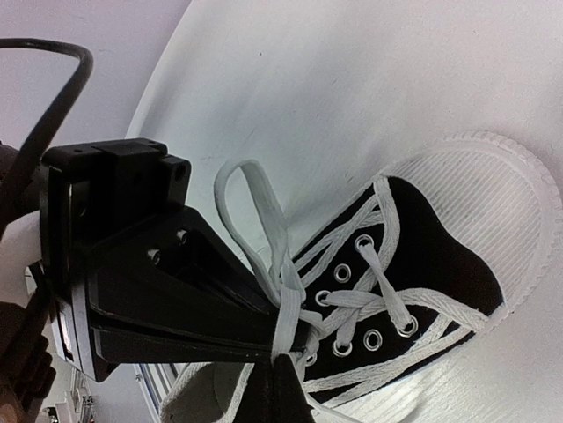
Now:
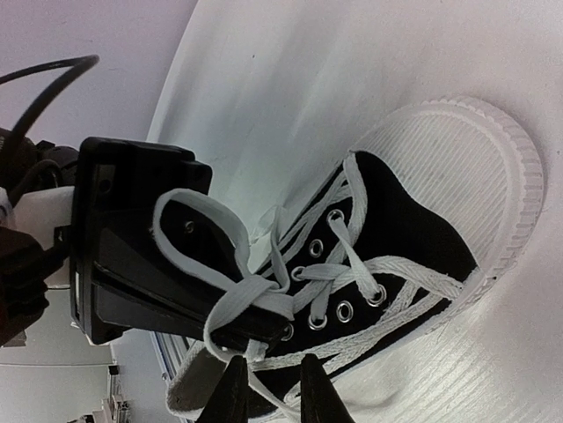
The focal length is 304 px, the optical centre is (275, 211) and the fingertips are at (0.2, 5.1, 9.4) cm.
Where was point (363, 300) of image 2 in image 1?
[394, 331]
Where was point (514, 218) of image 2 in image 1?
[540, 261]
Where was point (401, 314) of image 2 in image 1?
[431, 345]
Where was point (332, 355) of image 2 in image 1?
[356, 383]
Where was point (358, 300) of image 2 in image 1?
[388, 330]
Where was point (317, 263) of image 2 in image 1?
[344, 289]
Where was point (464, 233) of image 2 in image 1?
[497, 273]
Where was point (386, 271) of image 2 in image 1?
[419, 303]
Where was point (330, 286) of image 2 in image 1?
[357, 314]
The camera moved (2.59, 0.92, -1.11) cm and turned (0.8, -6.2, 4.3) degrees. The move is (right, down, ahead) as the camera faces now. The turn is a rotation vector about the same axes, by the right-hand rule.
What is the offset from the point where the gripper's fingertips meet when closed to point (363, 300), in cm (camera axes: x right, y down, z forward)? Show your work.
In image 1: (394, 331)
Lens distortion: too large to triangulate
Depth by eye: about 10.8 cm
Right of the camera: about 3.3 cm
Down from the camera: about 3.4 cm
From the fingertips = (right, down, depth) - fingertips = (3.3, 3.4, 10.8) - (0.2, 5.1, 9.4) = (3.1, -1.7, 1.4) cm
Between the fingers? no
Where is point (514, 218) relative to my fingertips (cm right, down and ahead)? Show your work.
In image 1: (540, 261)
Lens distortion: too large to triangulate
Depth by eye: about 7.8 cm
Right of the camera: about 7.8 cm
Down from the camera: about 0.2 cm
From the fingertips = (right, down, depth) - fingertips = (7.8, 0.2, 7.8) - (0.2, 5.1, 9.4) = (7.6, -4.9, -1.6) cm
Between the fingers? no
